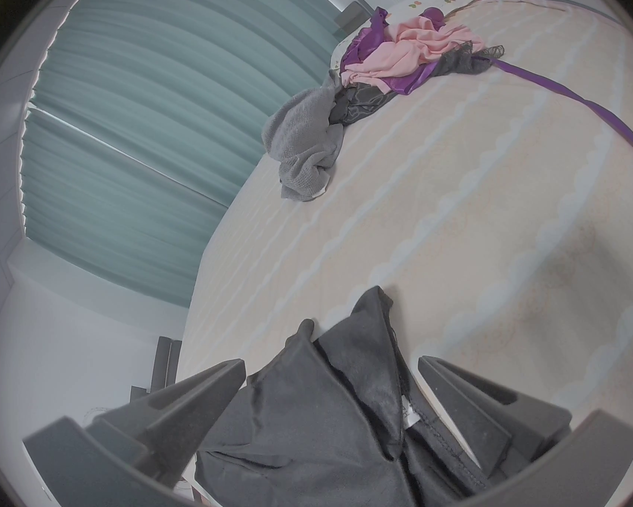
Tell me which of the spot at (452, 176) and the spot at (459, 377) sits nearer to the lens.
=> The spot at (459, 377)
Is the spot at (424, 327) or the spot at (253, 258) the nearer one?
=> The spot at (424, 327)
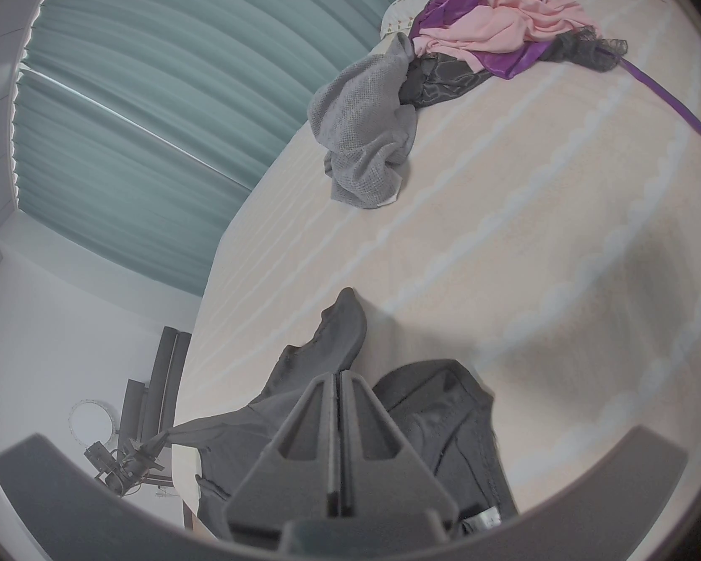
Is the spot at (348, 245) or the spot at (382, 314) the nearer one?
=> The spot at (382, 314)
